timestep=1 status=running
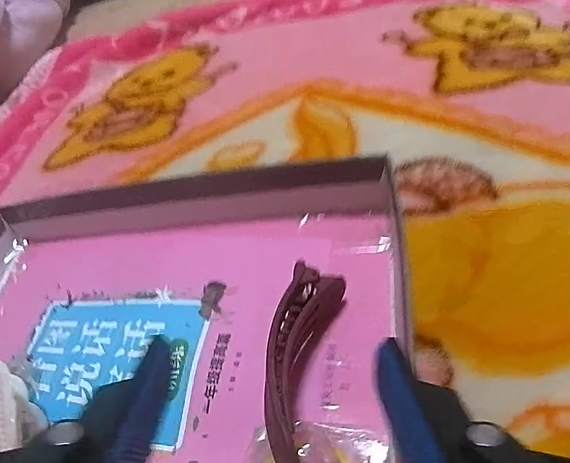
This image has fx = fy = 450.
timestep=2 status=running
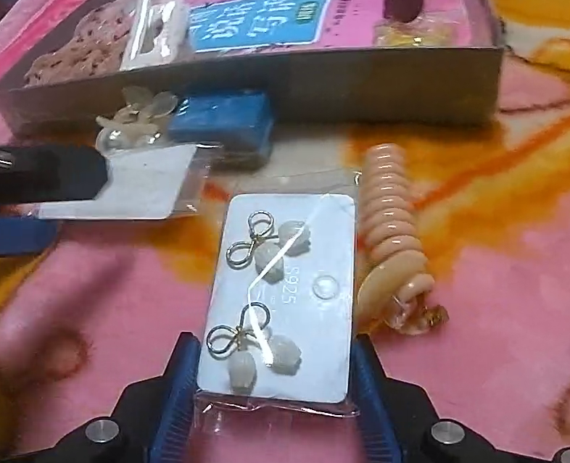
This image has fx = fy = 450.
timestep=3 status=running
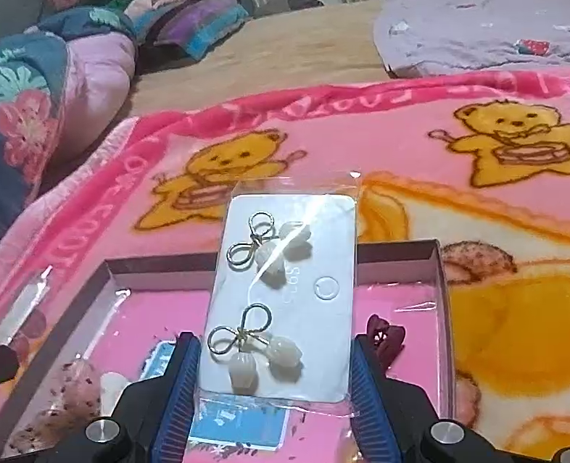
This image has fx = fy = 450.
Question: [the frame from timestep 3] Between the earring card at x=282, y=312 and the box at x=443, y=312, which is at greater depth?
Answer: the box

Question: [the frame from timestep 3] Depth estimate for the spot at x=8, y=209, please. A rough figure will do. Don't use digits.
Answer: twenty-one inches

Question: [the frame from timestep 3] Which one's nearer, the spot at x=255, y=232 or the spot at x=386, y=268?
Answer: the spot at x=255, y=232

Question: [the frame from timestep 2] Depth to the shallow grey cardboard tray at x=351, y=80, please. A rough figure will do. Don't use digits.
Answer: seven inches

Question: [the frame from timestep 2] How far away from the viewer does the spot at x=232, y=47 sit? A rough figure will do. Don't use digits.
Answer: eleven inches

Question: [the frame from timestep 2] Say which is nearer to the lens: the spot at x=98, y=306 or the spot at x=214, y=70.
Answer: the spot at x=98, y=306

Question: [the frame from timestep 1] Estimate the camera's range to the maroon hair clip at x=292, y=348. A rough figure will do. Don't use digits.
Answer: seven inches

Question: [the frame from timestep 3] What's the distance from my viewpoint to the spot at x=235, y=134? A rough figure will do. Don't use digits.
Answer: twenty-six inches

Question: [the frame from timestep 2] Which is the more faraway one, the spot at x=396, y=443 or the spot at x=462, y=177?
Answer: the spot at x=462, y=177

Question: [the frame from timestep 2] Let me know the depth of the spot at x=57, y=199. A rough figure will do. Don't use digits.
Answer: five inches

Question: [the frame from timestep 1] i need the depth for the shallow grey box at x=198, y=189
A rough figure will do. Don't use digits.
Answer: eleven inches

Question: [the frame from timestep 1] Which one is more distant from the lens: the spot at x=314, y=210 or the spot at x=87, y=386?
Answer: the spot at x=314, y=210

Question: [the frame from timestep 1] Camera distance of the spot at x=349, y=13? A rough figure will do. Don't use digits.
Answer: nineteen inches

